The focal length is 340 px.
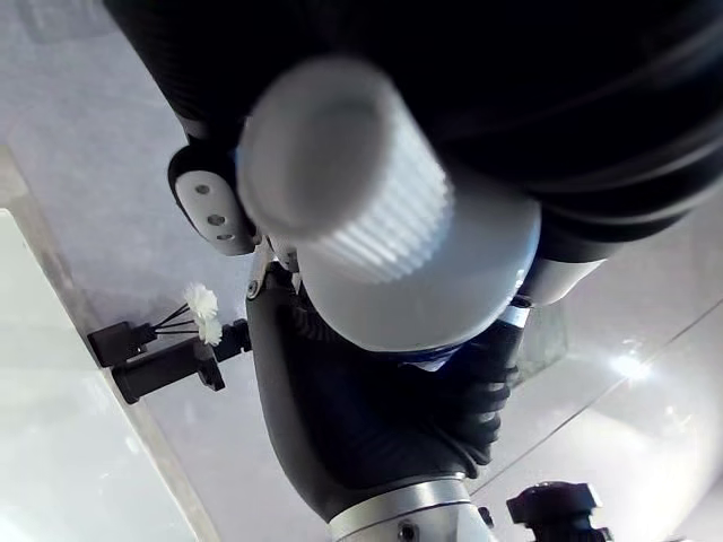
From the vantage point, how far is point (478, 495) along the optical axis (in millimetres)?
729

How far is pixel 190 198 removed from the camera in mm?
92

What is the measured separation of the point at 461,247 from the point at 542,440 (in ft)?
3.027

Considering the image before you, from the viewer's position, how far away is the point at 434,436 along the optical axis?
0.107 meters

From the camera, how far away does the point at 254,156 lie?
0.061 meters

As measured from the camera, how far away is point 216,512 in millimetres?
500

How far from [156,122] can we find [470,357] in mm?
472

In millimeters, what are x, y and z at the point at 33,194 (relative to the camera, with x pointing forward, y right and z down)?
(366, -368, -94)

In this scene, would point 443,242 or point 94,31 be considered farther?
point 94,31

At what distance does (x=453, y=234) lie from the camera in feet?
0.232

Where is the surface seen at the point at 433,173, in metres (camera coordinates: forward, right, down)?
(0.062, 0.011, -0.020)

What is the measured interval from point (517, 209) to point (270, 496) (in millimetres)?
622

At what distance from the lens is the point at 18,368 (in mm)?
292

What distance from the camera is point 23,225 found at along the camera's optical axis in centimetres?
33.7

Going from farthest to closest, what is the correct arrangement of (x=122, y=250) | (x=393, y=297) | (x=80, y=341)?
(x=122, y=250) → (x=80, y=341) → (x=393, y=297)

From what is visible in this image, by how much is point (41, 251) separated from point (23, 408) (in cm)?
16.4

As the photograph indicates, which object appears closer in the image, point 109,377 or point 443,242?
point 443,242

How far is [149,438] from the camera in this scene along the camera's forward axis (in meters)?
0.428

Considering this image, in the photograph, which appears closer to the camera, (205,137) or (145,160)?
(205,137)

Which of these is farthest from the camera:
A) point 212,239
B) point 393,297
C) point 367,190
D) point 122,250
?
point 122,250

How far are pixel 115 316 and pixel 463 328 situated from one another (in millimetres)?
477

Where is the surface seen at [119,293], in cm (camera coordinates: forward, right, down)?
(41.4, -30.7, 1.5)
